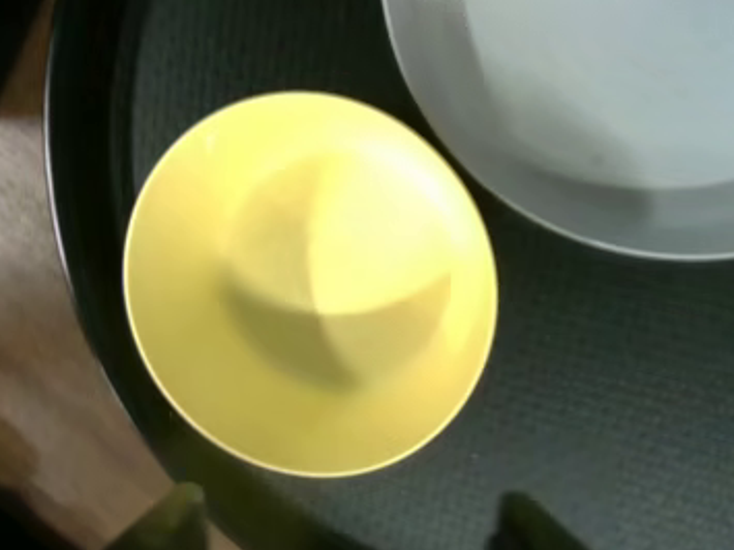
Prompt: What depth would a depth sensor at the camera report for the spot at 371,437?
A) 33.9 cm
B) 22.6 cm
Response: B)

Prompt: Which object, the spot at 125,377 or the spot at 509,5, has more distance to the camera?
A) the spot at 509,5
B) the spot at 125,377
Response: B)

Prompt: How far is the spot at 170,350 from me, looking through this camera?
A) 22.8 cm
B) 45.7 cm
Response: A)

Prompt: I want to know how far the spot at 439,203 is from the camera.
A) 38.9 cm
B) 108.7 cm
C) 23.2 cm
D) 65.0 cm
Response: C)

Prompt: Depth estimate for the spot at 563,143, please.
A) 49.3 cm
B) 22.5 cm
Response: B)

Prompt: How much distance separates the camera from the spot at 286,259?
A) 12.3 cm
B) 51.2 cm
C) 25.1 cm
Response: C)

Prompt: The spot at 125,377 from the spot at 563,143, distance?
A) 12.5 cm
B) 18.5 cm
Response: B)

